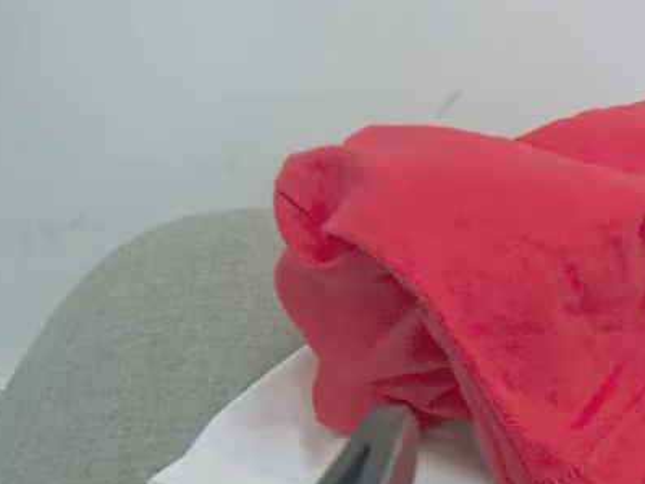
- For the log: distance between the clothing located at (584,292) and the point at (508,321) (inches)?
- Around 0.8 inches
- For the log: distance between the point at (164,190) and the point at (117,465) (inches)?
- Around 12.6 inches
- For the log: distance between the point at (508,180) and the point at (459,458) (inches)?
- Around 3.9 inches
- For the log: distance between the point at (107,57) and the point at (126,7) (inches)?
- Around 1.3 inches
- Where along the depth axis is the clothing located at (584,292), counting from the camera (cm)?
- Around 16.3 centimetres
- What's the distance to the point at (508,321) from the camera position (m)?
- Around 0.158 metres
